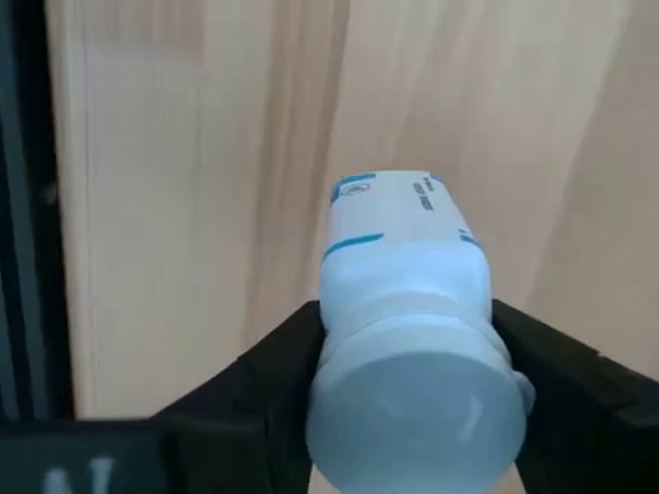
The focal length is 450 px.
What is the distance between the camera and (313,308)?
9.9cm

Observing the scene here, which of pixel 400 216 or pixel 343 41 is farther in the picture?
pixel 343 41

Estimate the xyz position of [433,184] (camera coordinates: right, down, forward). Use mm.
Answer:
(29, -18, 124)

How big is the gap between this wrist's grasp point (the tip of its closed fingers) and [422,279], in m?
0.025

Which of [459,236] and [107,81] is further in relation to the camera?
[107,81]

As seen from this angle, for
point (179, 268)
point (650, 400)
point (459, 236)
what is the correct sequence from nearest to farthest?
point (650, 400) → point (459, 236) → point (179, 268)

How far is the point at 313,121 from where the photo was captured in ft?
0.520

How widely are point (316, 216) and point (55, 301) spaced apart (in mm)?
116

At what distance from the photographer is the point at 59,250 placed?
18.6 centimetres

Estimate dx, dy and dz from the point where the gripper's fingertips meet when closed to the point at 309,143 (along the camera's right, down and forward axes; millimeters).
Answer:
(-26, -56, 54)

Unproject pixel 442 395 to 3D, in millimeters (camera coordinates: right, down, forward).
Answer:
(18, 24, 71)

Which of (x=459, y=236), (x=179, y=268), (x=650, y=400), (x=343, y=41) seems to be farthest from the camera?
(x=179, y=268)

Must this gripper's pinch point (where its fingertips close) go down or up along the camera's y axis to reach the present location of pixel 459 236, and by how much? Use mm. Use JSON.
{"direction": "up", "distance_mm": 20}

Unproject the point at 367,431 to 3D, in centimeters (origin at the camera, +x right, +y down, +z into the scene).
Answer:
(0.6, 3.1, 7.4)

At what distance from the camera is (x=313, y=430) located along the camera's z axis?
0.075 meters

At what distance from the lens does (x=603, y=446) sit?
0.192 feet

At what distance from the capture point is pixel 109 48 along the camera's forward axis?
15.3cm

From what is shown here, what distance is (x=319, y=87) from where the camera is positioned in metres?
0.154

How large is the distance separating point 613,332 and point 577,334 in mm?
16

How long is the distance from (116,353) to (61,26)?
0.128 metres

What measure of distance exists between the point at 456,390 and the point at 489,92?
11.8 centimetres

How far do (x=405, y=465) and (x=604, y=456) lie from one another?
3.1 cm

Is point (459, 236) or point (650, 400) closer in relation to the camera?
point (650, 400)

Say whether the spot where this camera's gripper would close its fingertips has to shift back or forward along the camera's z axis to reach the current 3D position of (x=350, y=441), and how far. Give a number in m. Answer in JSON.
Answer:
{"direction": "back", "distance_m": 0.034}

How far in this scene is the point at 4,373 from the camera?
7.94 inches

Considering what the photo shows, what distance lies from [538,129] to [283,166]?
3.71 inches

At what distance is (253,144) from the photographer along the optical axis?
0.534ft
